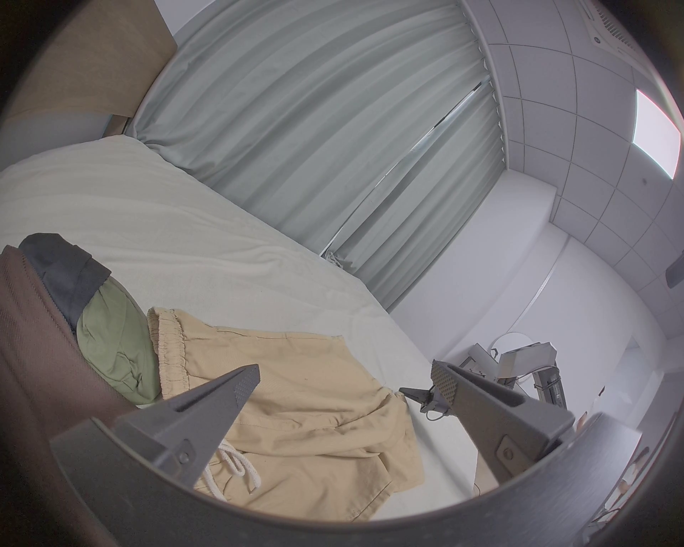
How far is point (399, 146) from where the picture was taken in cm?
112.4

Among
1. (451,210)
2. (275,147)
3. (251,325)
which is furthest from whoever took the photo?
(451,210)

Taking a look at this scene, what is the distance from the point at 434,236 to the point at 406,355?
56.34 inches

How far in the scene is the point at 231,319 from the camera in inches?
12.08

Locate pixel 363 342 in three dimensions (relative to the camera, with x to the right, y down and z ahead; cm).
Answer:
(8.1, 25.1, 65.1)

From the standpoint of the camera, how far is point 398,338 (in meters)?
1.006

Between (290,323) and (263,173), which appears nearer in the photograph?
(290,323)

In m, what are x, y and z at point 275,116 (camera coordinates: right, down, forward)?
(-0.343, -0.816, 0.743)

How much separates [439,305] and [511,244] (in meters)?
1.216

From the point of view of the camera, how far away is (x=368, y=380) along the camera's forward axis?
450 mm

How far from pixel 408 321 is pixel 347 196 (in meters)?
1.668

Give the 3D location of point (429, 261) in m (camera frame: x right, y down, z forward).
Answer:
(1.041, -0.147, 2.078)

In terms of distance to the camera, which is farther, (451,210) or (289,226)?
(451,210)

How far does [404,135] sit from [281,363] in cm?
149.8

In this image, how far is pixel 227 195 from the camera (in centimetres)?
86.0

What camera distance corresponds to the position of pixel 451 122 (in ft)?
3.753

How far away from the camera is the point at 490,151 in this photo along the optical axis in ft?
4.990

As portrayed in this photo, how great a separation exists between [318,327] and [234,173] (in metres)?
0.906

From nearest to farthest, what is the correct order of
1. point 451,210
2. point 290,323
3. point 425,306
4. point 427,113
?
point 290,323 < point 427,113 < point 451,210 < point 425,306

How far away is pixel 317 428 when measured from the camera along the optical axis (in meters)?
0.214

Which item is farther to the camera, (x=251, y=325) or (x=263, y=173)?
(x=263, y=173)

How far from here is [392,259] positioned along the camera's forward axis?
6.004 feet

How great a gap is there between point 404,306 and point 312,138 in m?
2.010
